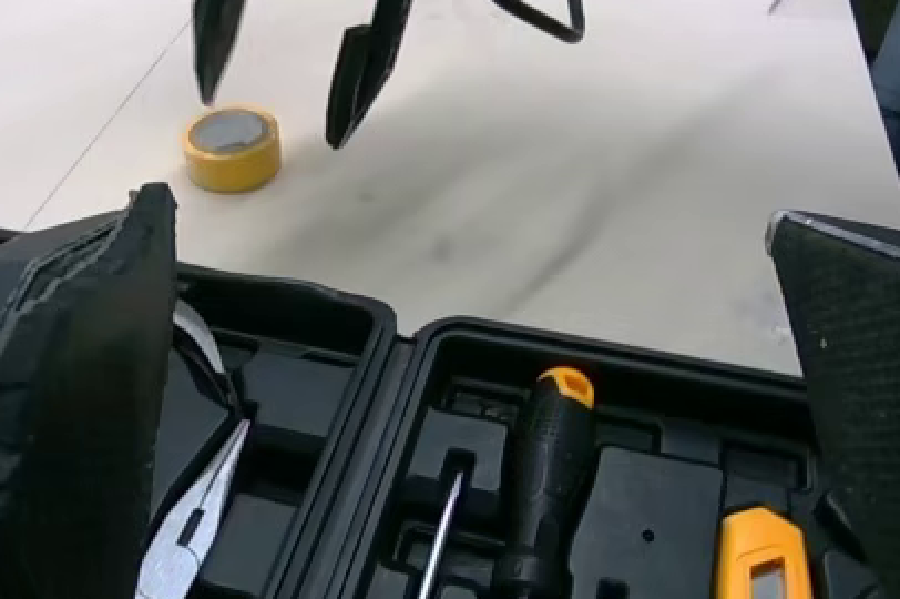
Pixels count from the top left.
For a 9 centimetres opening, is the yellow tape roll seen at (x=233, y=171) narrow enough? yep
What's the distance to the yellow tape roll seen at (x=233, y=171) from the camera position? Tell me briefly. Depth: 39.8 centimetres.
